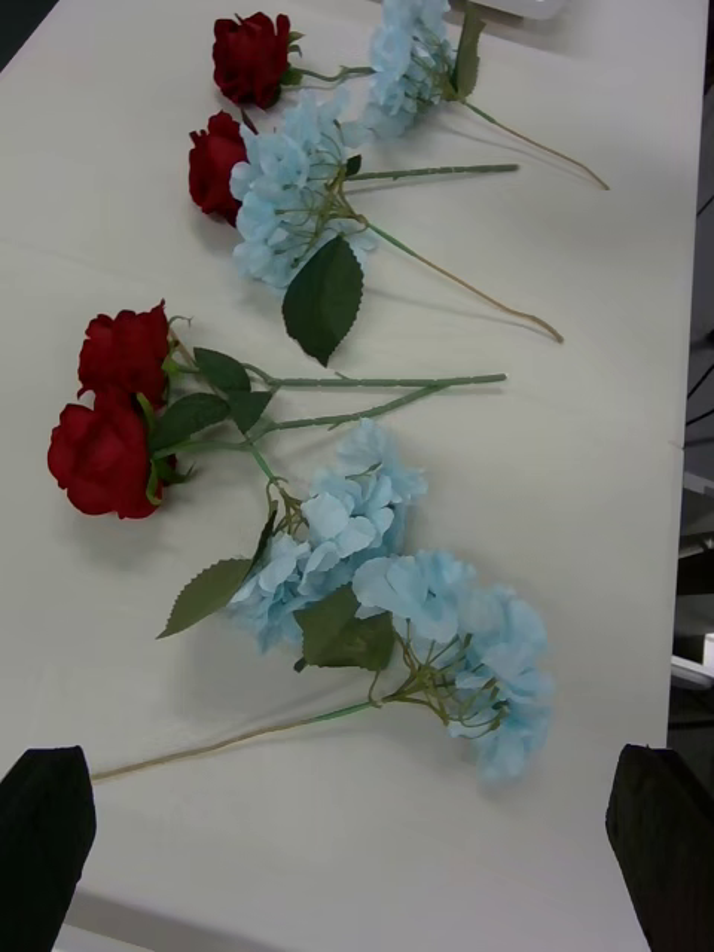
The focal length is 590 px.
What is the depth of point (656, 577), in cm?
46.1
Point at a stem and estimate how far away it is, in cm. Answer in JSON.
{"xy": [476, 110], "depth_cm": 63.9}
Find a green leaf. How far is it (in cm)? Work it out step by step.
Location: (323, 302)
Endpoints: (297, 341), (353, 255)
Size in the image = √((353 − 297)² + (341 − 255)²) = 103 px
Actual size ≈ 8.6 cm
Depth = focal length × actual size / size in the image = 590 × 8.6 / 103 = 49.3 cm
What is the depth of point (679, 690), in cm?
120.3
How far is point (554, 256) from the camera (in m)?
0.57
